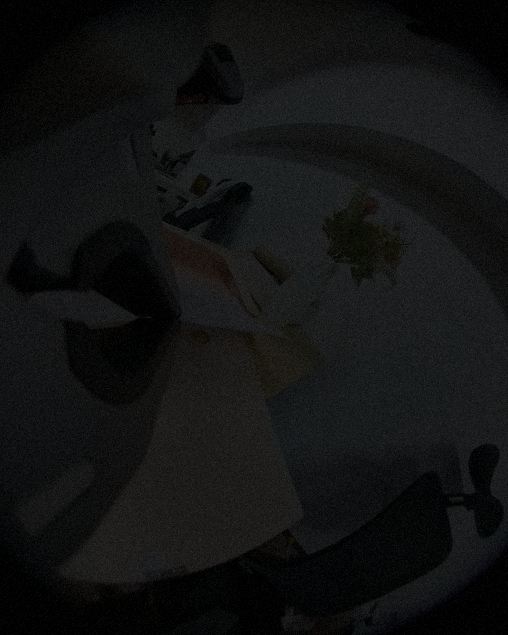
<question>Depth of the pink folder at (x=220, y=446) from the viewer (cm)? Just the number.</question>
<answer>13.1</answer>
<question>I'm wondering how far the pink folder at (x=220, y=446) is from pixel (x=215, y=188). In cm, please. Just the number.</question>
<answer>122.2</answer>
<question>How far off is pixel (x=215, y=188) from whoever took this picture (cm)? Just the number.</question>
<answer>79.4</answer>
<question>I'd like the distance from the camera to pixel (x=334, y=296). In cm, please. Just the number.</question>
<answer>49.3</answer>
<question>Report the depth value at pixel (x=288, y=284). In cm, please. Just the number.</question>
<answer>30.2</answer>
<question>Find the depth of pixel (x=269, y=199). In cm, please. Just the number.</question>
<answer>74.3</answer>
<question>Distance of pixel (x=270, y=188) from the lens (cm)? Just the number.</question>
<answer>74.9</answer>
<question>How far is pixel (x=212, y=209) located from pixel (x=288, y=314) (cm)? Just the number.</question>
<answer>78.4</answer>
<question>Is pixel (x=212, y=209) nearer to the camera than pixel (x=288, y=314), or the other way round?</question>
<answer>pixel (x=288, y=314)</answer>
